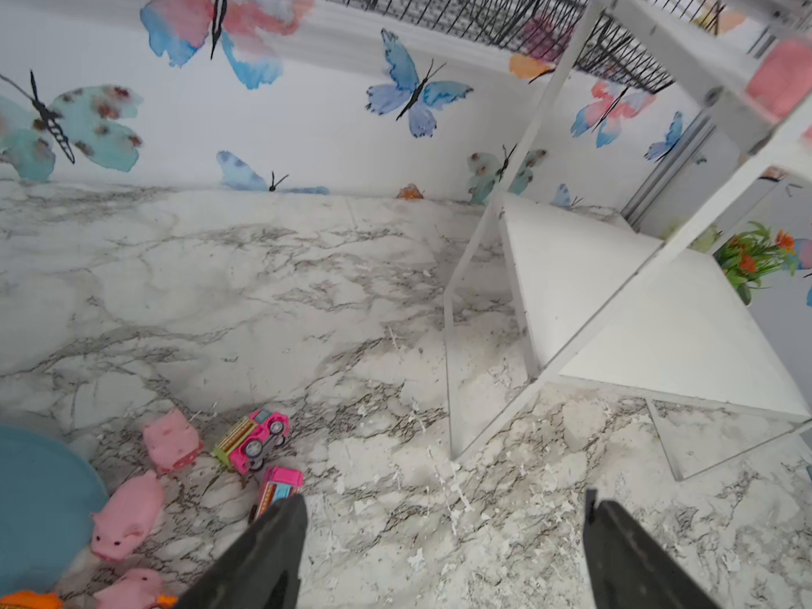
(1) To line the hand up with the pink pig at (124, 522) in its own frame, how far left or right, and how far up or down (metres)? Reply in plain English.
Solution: In gripper coordinates, pointing the fingers straight at the pink pig at (124, 522) calls for a shift of 0.205 metres to the left and 0.150 metres down.
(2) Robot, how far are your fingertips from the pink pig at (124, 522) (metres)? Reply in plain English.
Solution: The pink pig at (124, 522) is located 0.273 metres from the end effector's fingertips.
